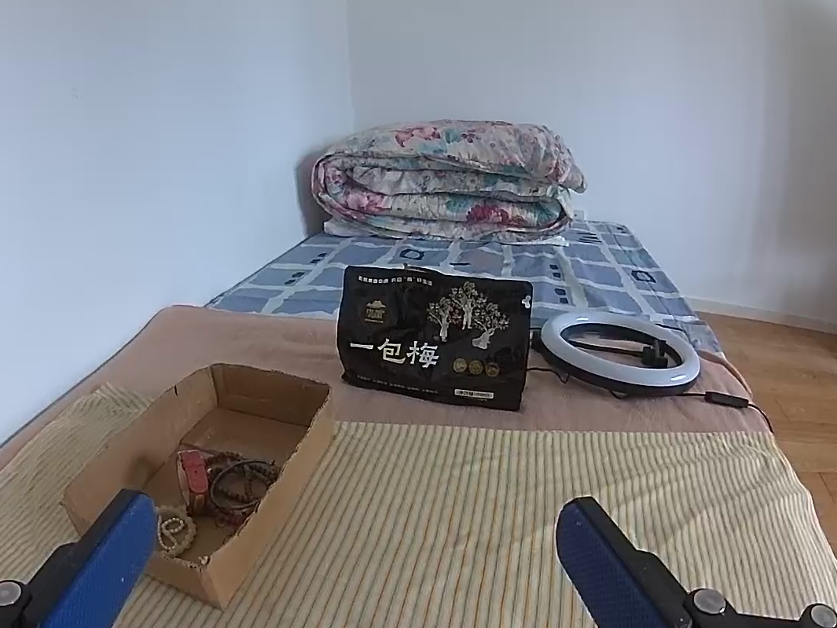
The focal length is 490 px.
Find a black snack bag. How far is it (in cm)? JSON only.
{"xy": [420, 333], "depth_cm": 57.7}
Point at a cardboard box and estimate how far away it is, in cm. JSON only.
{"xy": [258, 415], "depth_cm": 55.7}
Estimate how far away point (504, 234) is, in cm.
123.9
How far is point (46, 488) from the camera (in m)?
0.445
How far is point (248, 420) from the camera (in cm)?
54.9
